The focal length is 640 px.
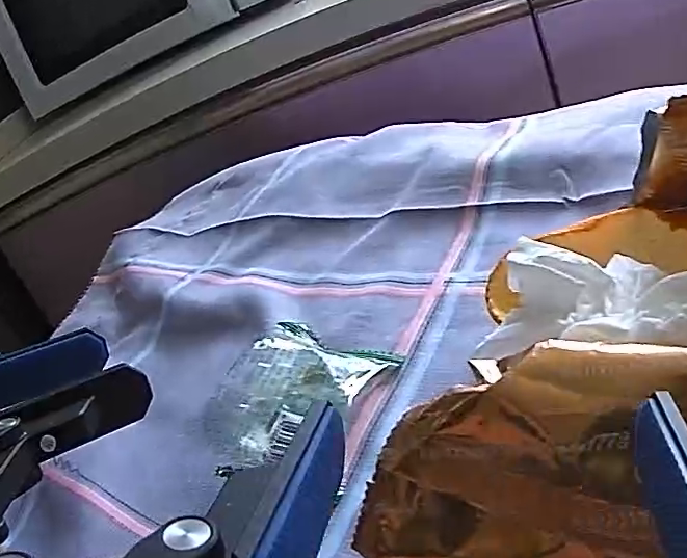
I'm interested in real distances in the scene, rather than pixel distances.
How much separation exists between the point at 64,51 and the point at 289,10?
374 millimetres

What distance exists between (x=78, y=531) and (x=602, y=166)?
0.979 ft

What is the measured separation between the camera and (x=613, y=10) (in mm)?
581

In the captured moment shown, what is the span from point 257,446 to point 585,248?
0.149 metres

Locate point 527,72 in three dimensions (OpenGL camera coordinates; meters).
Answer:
(0.188, 0.219, -0.627)

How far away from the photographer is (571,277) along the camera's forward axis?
0.617ft

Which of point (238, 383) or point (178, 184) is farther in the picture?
point (178, 184)

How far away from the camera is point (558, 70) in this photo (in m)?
0.623

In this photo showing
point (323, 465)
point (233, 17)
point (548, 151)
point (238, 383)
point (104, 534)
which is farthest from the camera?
point (233, 17)

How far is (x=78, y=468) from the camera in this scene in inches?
10.96

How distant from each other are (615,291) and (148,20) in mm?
800

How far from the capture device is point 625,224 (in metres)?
0.216

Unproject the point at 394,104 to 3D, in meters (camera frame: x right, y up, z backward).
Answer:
(0.050, 0.183, -0.653)

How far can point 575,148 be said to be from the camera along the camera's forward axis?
0.309 m

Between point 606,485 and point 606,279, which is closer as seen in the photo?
point 606,485

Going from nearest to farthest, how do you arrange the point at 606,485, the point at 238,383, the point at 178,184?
the point at 606,485
the point at 238,383
the point at 178,184

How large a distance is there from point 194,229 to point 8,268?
0.559m

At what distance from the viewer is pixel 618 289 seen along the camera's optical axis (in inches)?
7.16

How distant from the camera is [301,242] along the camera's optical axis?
364 mm

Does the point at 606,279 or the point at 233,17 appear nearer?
the point at 606,279

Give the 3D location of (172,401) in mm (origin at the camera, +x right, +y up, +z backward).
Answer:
(-85, -59, -301)

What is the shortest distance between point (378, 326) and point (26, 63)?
83.1 cm

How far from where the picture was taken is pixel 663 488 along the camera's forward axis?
3.58 inches
